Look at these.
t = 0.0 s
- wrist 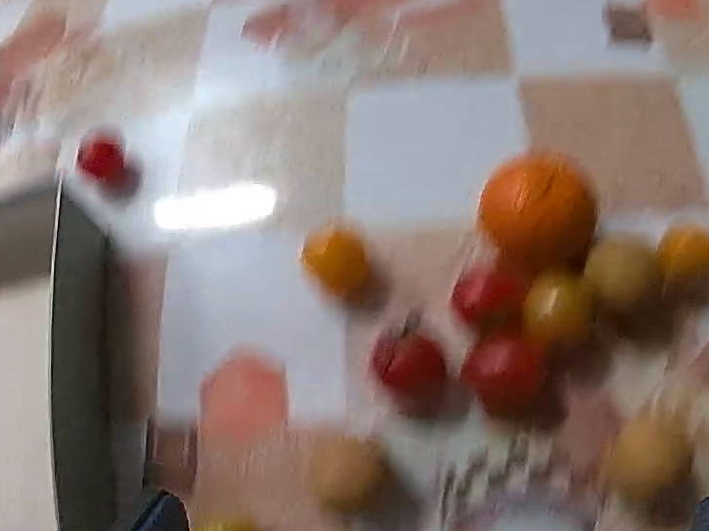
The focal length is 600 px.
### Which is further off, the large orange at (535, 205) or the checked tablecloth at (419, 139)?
The checked tablecloth

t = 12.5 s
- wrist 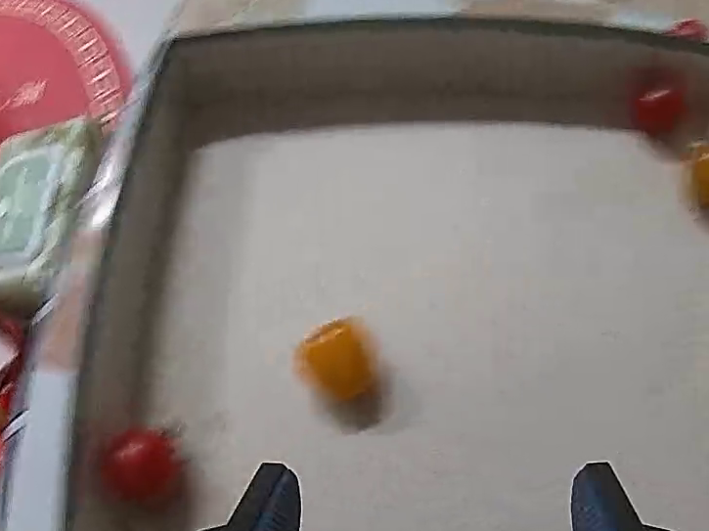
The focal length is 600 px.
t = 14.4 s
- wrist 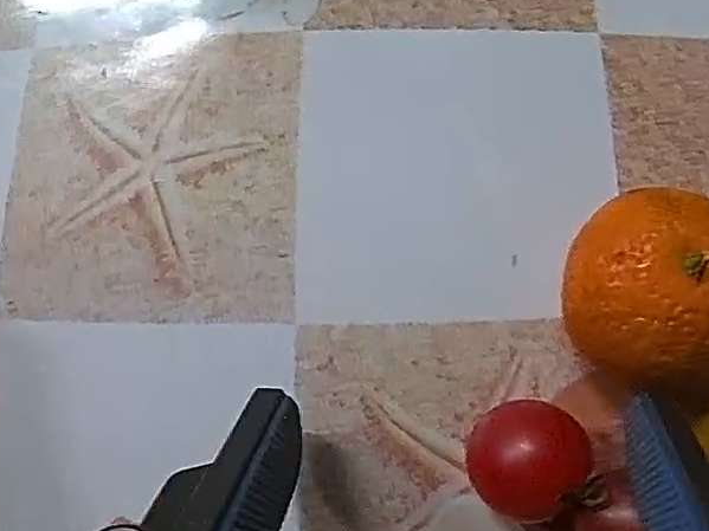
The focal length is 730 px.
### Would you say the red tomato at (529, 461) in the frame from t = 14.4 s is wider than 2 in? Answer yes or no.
No

